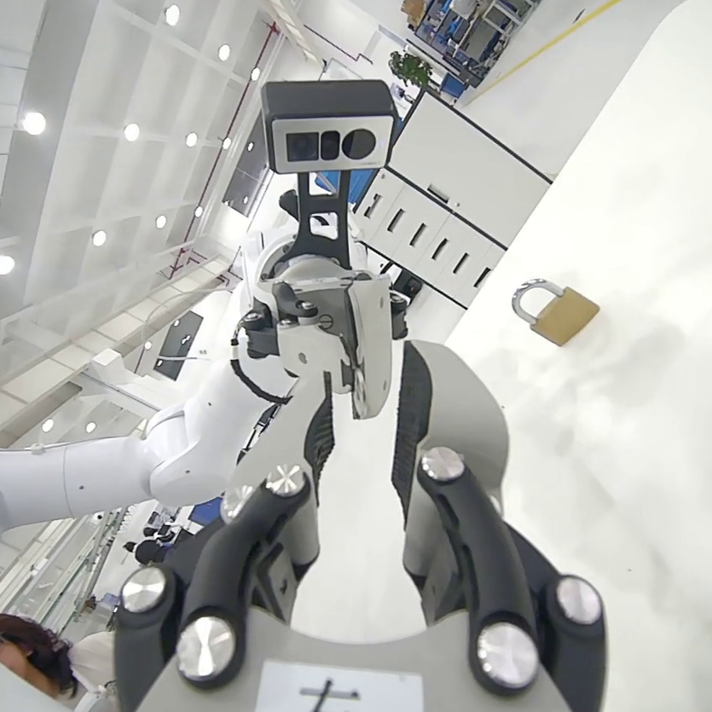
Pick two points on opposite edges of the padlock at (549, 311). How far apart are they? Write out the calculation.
Actual size ≈ 4.1 cm
Edges: (536, 333), (565, 288)
Size in the image = √((565 − 536)² + (333 − 288)²) = 54 px
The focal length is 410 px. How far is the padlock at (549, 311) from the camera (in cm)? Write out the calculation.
Distance = focal length × actual size ÷ size in the image = 410 × 4.1 ÷ 54 = 31.1 cm
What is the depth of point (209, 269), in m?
6.293
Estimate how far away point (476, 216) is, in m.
1.741
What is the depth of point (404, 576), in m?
0.409
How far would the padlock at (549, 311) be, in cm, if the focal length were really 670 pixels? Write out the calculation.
Distance = focal length × actual size ÷ size in the image = 670 × 4.1 ÷ 54 = 50.9 cm
